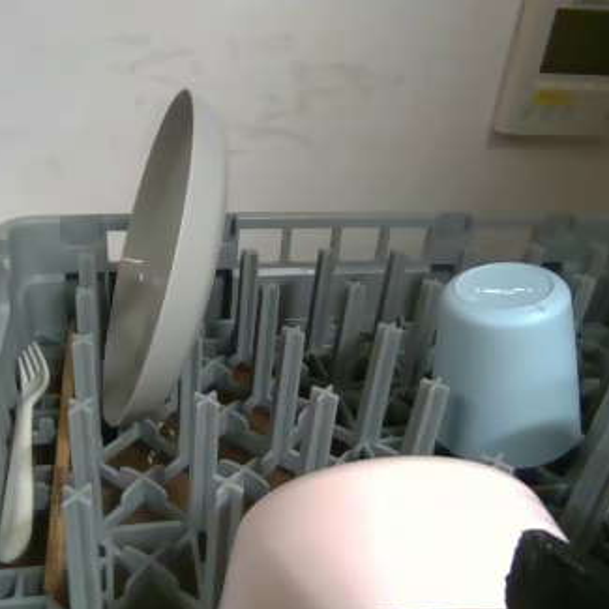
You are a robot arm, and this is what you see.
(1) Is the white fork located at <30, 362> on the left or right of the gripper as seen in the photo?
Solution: Left
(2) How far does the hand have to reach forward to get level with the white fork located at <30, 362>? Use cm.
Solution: 27.4 cm
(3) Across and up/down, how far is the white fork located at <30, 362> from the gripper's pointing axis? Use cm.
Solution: 12.2 cm left; 10.6 cm down
